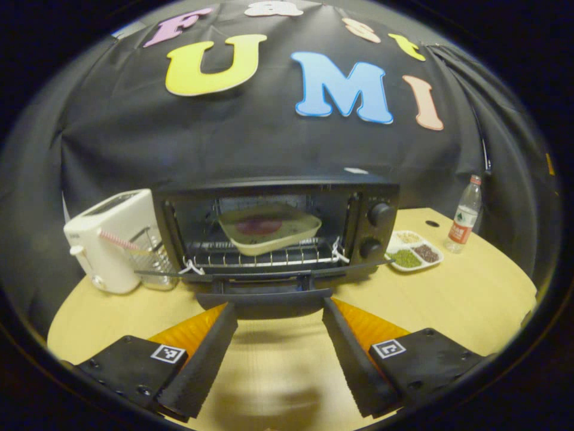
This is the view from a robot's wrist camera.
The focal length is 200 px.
<question>Pick the farther one: the surface at column 178, row 166 or the surface at column 152, row 242.</question>
<answer>The surface at column 178, row 166</answer>
<question>how far between the surface at column 282, row 182 and the surface at column 362, row 185
Report lengths in cm.</question>
<answer>Approx. 10.6 cm</answer>
<question>ok so the surface at column 282, row 182 and the surface at column 402, row 102, which one is further away from the camera in this shot</question>
<answer>The surface at column 402, row 102</answer>
<question>I need the actual distance from the surface at column 429, row 176 to the surface at column 177, row 194, not the on-screen one. Report lengths in cm.</question>
<answer>Approx. 89.0 cm</answer>
